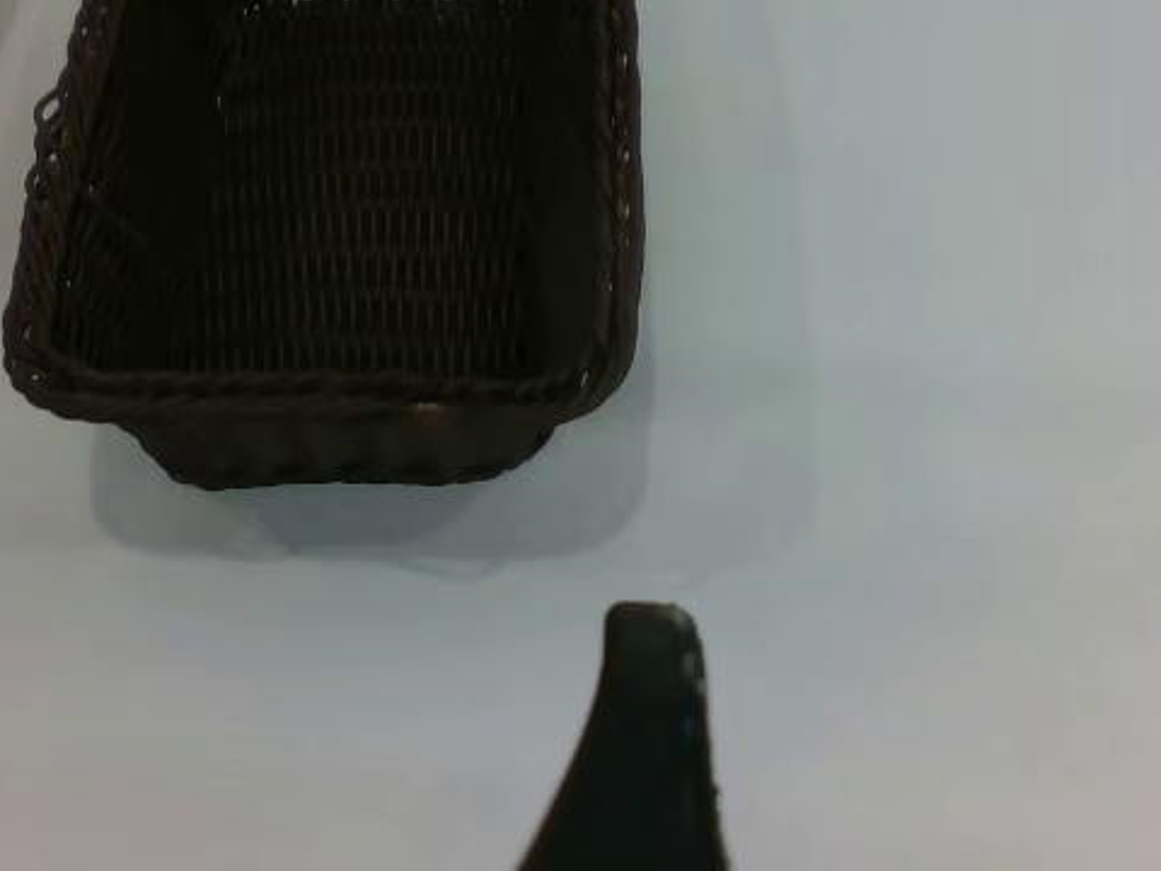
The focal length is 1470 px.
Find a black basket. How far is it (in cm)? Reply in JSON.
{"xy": [347, 148], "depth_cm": 59.9}
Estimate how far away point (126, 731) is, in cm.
47.8
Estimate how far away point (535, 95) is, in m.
0.603
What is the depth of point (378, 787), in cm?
46.6
